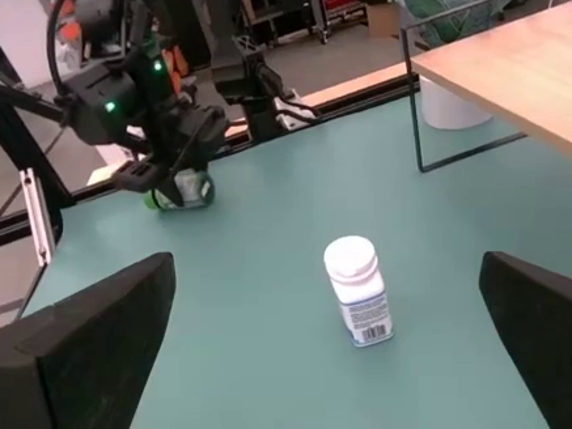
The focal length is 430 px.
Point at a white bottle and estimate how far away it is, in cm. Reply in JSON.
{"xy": [350, 253], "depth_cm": 32.1}
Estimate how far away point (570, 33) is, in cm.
38.5
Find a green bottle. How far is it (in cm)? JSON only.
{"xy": [195, 182], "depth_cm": 57.0}
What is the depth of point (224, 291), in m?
0.45
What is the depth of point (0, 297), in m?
2.11
